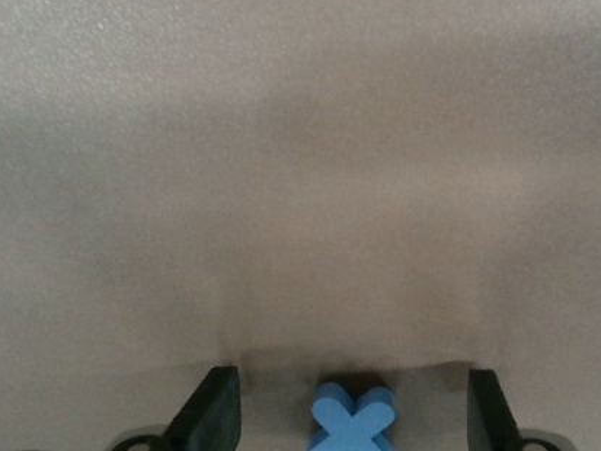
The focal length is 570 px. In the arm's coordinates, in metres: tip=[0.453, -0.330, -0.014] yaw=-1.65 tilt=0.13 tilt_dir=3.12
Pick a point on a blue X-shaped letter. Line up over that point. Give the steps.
Blue X-shaped letter: pixel (351, 426)
Where the gripper would land: (351, 414)
Gap right in the picture ~ 0.001 m
Gap up in the picture ~ 0.005 m, ignoring height (the point only appears below the landing spot because of the viewpoint)
Picture right, in the arm's axes = (cos(yaw), sin(yaw)) = (cos(-1.65), sin(-1.65)) = (-0.079, -0.997)
Picture up, in the arm's axes = (-sin(yaw), cos(yaw)) = (0.997, -0.079)
Move = gap right * picture right + gap up * picture up = 0.001 * (-0.079, -0.997) + 0.005 * (0.997, -0.079) = (0.005, -0.001) m
Target = tip + move = (0.453, -0.330) + (0.005, -0.001) = (0.458, -0.331) m
Length of the move = sqrt(0.005**2 + (-0.001)**2) = 0.005 m
Lined up to begin with (within 0.02 m)? 0.005 < 0.02, so yes
